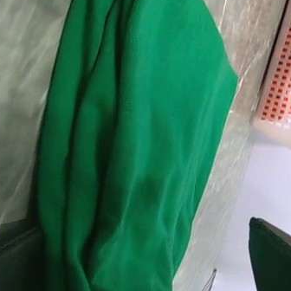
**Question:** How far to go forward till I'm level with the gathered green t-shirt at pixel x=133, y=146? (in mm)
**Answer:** About 18 mm.

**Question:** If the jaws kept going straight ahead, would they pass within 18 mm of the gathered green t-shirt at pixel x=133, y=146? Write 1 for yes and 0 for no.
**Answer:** 0

